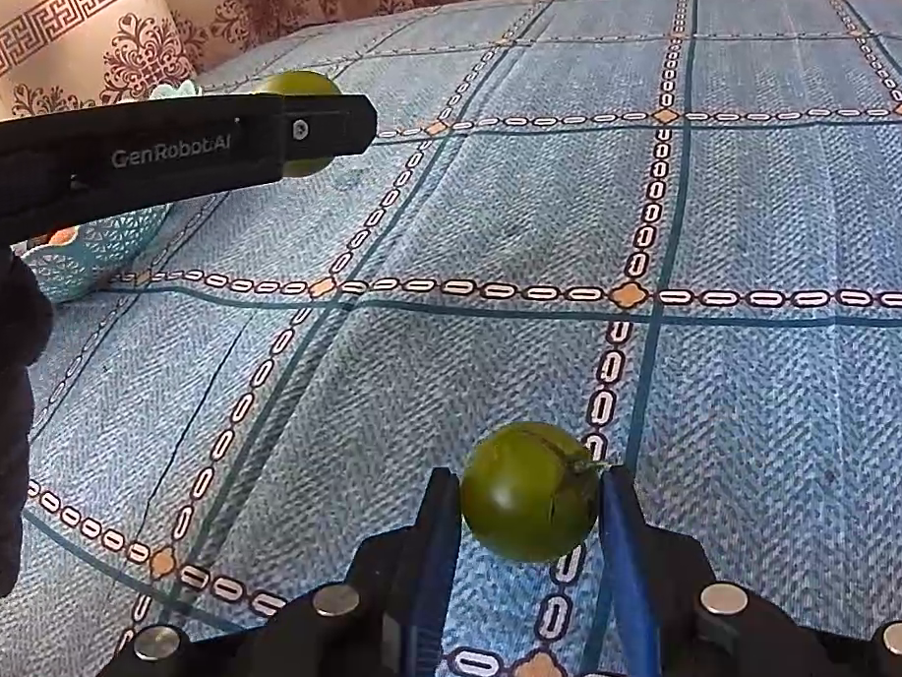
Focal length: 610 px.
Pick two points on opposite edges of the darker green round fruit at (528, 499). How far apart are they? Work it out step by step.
Actual size ≈ 2.9 cm
Edge pixels: (525, 561), (534, 422)
Size in the image = √((534 − 525)² + (561 − 422)²) = 139 px
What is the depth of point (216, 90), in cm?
48.2
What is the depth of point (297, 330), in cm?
23.0
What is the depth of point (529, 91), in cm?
33.5
